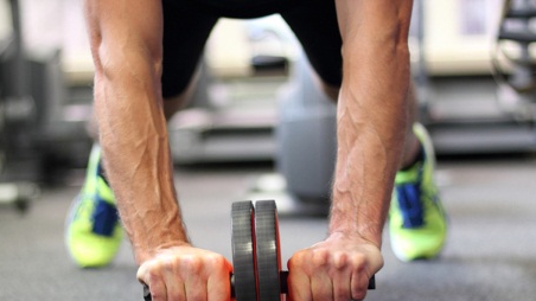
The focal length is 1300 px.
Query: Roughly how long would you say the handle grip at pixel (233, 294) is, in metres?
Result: About 0.262 m
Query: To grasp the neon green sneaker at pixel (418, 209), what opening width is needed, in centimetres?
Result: About 9.8 cm
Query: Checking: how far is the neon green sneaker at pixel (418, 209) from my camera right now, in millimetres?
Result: About 2253 mm
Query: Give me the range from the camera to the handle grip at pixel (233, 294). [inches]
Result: About 57.6 in
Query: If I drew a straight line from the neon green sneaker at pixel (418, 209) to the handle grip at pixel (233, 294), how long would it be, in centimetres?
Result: About 85.8 cm
